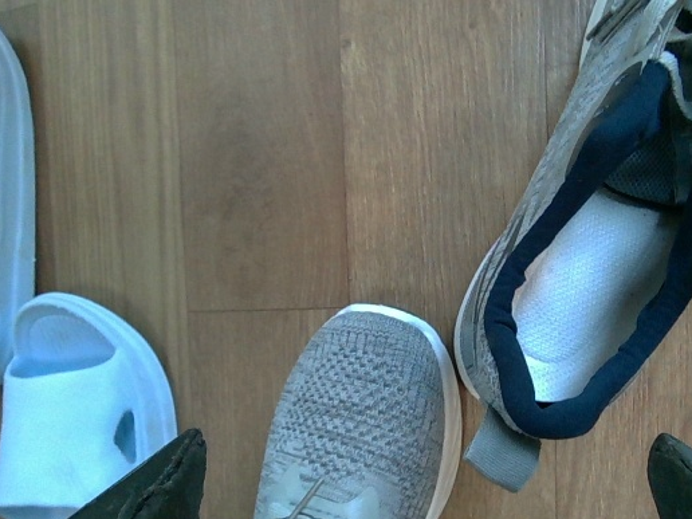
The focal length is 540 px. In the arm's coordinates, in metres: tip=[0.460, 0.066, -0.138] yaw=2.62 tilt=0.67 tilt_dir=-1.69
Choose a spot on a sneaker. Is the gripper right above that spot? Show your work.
Sneaker: pixel (661, 166)
Spot straight below the gripper: (470, 421)
Gap right in the picture ≈ 0.067 m
Gap up in the picture ≈ 0.098 m
Picture right, in the arm's axes = (cos(yaw), sin(yaw)) = (cos(2.62), sin(2.62)) = (-0.867, 0.498)
Picture up, in the arm's axes = (-sin(yaw), cos(yaw)) = (-0.498, -0.867)
Move = gap right · picture right + gap up · picture up = 0.067 · (-0.867, 0.498) + 0.098 · (-0.498, -0.867) = (-0.107, -0.052) m
Target = tip + move = (0.460, 0.066) + (-0.107, -0.052) = (0.353, 0.014) m
Length of the move = √((-0.107)² + (-0.052)²) = 0.119 m
Lined up (within 0.02 m)? 0.119 ≥ 0.02, so no
